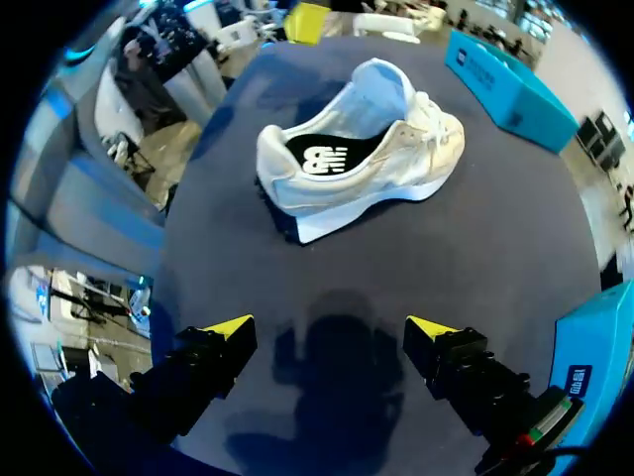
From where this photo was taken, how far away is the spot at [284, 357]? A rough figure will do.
20 centimeters.
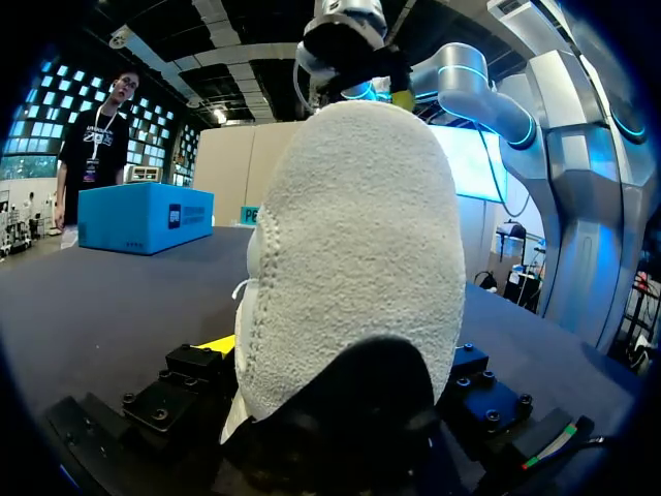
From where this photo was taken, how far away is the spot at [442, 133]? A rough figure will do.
157 centimeters.
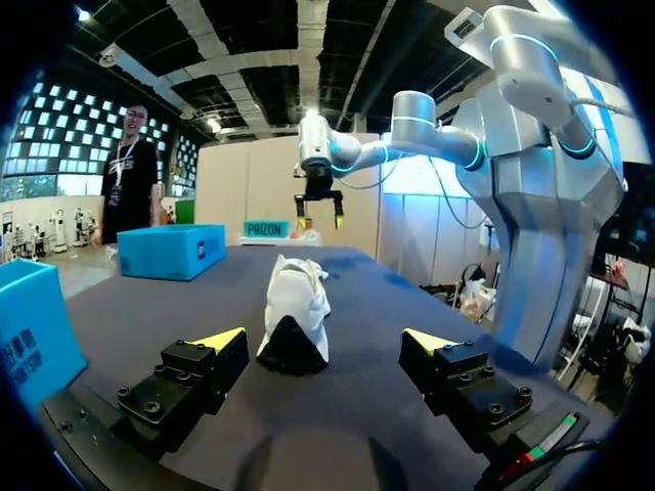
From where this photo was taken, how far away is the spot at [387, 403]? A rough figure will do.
18 centimeters.
